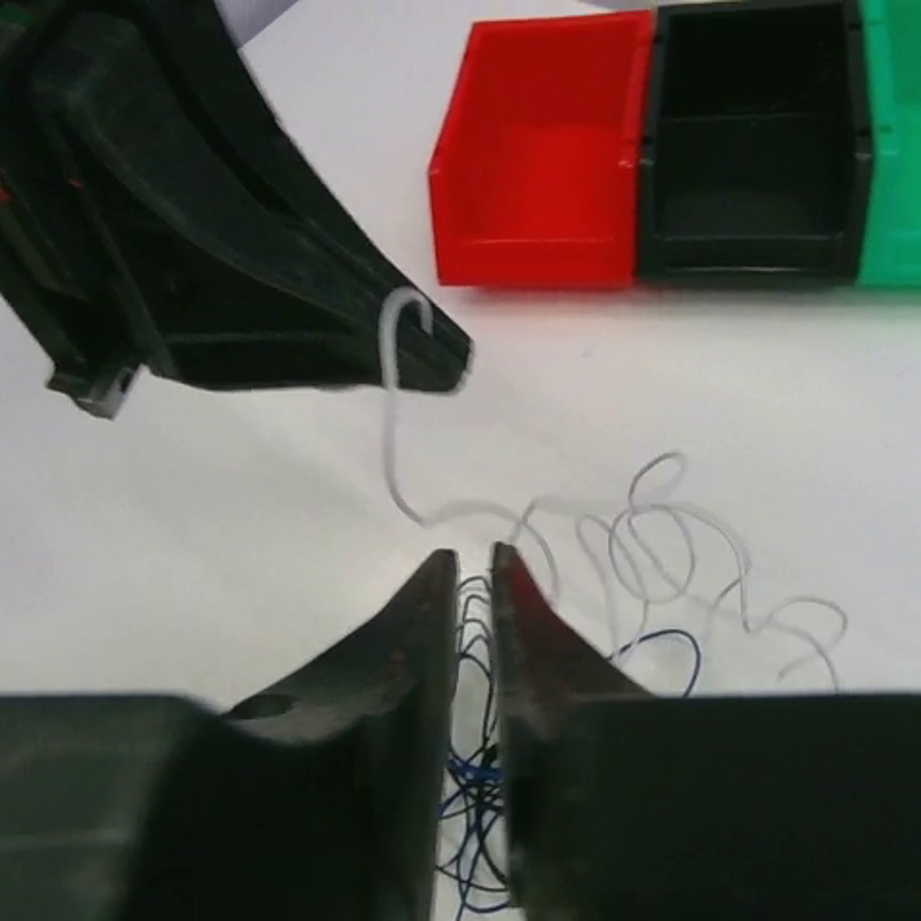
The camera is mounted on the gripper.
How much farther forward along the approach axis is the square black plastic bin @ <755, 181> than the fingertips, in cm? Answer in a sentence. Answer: Measured along the approach axis, the fingertips are short of the square black plastic bin @ <755, 181> by 37.6 cm.
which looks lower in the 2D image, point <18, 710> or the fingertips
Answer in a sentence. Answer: In the 2D image, point <18, 710> appears lower than the fingertips.
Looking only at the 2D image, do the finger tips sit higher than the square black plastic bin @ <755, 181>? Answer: No.
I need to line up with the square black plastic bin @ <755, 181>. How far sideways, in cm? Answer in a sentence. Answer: In the left-right direction, the square black plastic bin @ <755, 181> is displaced from the claw by 17.3 cm right.
